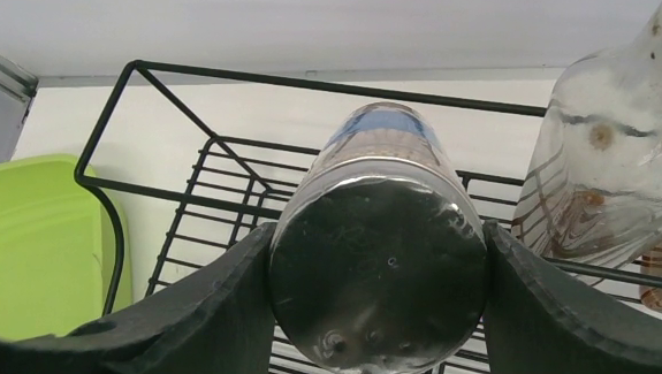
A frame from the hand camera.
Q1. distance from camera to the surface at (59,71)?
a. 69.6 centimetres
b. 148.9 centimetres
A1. a

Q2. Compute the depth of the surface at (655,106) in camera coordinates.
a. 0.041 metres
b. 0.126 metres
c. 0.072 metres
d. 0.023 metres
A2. b

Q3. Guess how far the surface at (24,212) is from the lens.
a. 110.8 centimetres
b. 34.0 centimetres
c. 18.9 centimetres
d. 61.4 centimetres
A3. d

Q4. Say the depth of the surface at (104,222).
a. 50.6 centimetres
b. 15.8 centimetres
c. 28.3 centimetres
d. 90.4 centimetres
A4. a

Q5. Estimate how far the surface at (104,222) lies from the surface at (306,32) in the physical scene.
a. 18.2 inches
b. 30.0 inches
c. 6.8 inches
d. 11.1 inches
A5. d

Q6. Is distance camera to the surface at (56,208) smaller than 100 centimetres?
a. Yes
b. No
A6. a

